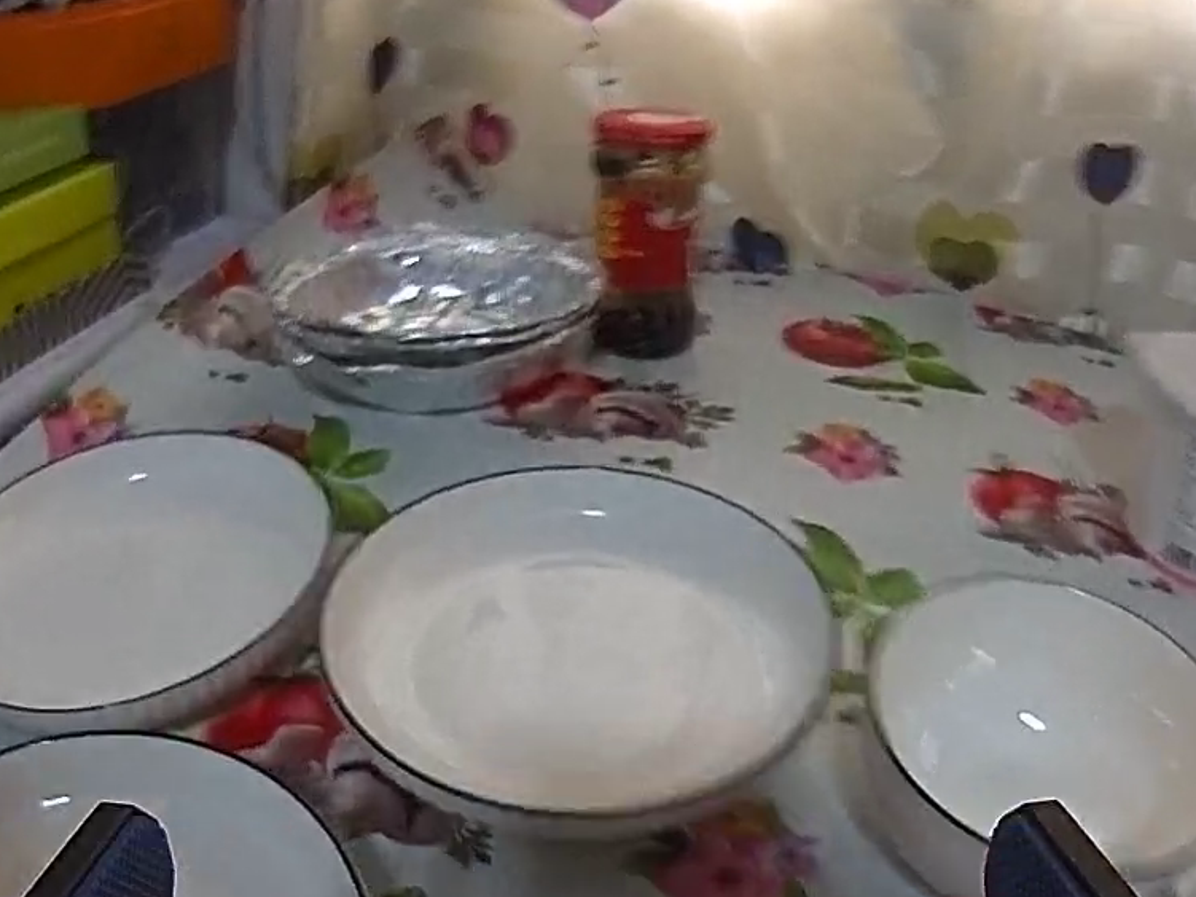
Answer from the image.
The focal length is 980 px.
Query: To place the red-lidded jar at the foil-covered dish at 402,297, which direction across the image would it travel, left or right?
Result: Left
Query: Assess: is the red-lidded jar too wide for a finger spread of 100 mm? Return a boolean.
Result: False
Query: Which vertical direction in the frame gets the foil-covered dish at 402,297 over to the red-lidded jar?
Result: Up
